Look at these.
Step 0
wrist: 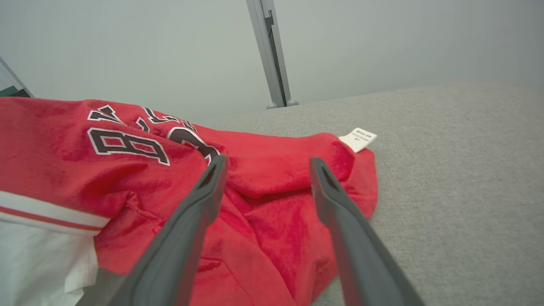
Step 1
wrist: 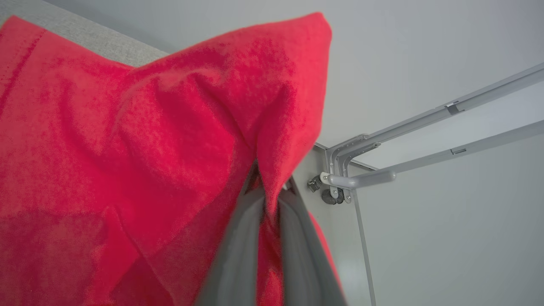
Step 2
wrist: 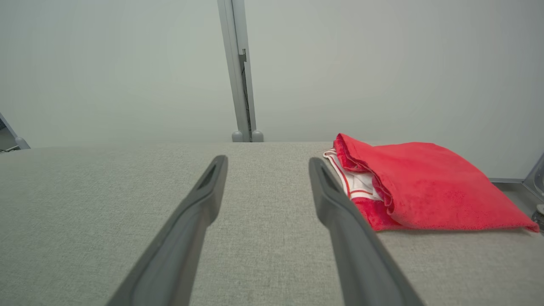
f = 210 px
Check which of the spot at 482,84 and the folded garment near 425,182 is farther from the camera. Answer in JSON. {"value": "spot at 482,84"}
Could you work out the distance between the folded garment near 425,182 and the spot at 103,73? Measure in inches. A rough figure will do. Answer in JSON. {"value_in": 35}
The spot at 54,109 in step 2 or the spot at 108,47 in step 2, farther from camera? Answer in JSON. {"value": "spot at 54,109 in step 2"}
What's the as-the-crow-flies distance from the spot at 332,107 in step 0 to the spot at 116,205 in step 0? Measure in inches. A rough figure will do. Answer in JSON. {"value_in": 12}
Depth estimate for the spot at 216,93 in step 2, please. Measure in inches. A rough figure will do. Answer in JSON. {"value_in": 26}
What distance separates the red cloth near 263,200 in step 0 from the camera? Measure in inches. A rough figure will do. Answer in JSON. {"value_in": 8}
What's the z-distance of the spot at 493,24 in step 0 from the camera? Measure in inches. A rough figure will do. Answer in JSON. {"value_in": 18}
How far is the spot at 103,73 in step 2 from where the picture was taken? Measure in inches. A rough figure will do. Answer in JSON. {"value_in": 25}
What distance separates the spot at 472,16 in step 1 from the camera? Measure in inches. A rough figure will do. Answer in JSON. {"value_in": 14}
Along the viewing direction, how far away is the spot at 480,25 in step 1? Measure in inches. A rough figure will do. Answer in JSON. {"value_in": 14}
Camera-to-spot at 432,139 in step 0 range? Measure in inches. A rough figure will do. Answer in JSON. {"value_in": 9}
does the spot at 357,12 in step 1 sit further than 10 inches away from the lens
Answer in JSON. {"value": true}
